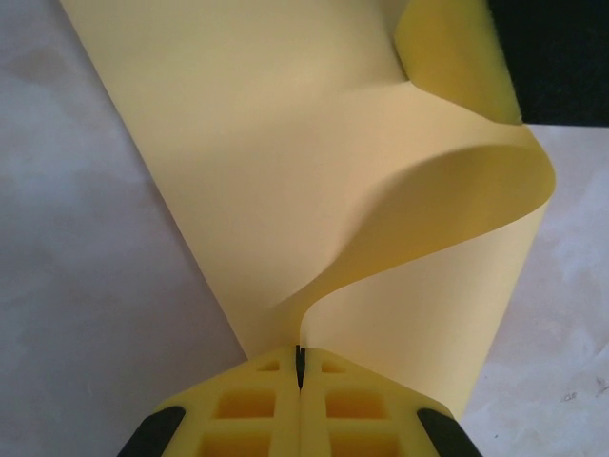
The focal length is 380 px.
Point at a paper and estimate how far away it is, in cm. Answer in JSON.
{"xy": [328, 189], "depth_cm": 9.6}
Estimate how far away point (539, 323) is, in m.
0.12
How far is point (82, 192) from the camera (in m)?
0.08
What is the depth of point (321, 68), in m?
0.09
